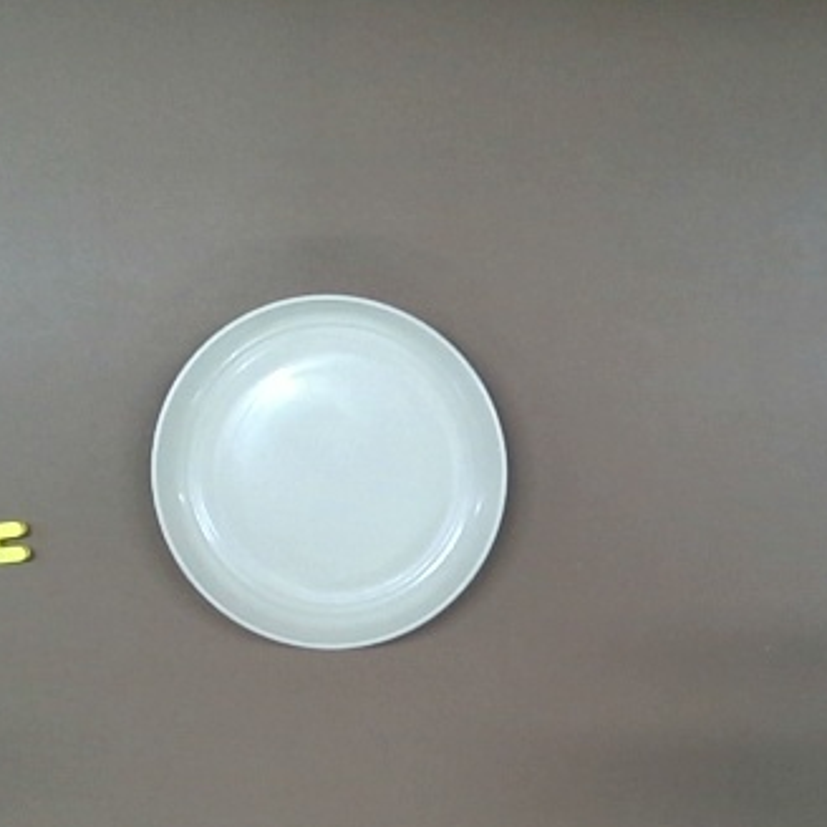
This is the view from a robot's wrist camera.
[INFO] width (the beige plate @ [329, 470]): 0.20 m
